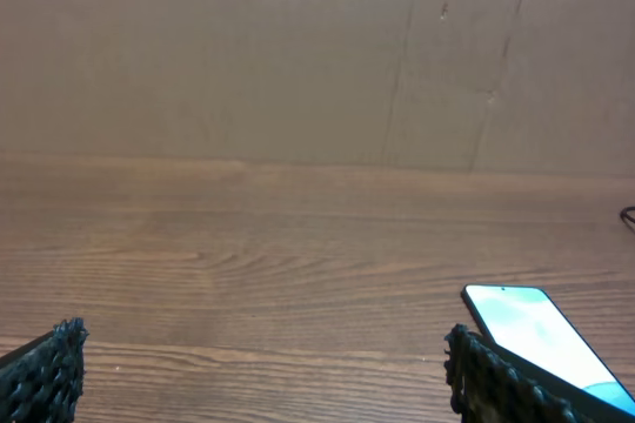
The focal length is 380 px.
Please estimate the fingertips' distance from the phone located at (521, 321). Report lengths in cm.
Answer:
31.8
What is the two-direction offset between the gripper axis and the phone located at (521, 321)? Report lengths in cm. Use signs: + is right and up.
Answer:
[21.4, -15.3]
